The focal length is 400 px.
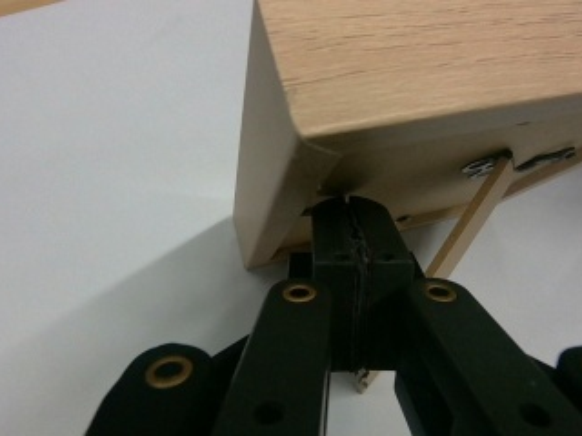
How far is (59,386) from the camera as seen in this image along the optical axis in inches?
5.28

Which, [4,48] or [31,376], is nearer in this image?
[31,376]

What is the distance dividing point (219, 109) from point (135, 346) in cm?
13.6

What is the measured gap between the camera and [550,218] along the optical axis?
188mm

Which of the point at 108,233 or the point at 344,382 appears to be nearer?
the point at 344,382

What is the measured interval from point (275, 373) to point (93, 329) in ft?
0.388

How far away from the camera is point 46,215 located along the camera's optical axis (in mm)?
176

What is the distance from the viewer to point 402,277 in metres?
0.073

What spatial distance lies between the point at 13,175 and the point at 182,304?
0.109m

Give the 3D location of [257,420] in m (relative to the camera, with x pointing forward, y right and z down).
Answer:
(0.047, -0.004, 0.024)

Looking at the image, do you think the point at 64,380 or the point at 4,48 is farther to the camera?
the point at 4,48

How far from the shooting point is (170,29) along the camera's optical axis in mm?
276

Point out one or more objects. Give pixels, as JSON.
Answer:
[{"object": "thin stand strut", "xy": [470, 226]}]

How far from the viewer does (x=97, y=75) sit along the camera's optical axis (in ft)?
0.787

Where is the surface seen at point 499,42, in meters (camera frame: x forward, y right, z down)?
(0.061, 0.033, -0.028)

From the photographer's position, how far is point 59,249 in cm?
16.6

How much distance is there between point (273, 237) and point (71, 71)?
0.213 metres

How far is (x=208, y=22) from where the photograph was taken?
0.284m
